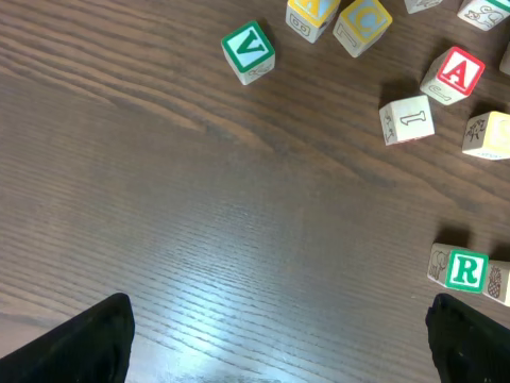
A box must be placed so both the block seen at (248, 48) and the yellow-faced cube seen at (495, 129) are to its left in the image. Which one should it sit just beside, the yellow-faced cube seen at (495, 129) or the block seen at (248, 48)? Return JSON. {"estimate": "the yellow-faced cube"}
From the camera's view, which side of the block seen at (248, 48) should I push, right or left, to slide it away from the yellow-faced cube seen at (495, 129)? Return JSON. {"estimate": "right"}
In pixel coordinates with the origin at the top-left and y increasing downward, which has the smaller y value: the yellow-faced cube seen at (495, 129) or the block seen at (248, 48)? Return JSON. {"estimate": "the block"}
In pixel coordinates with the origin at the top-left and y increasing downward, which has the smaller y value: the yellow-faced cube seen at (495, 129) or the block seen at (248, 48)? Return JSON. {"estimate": "the block"}
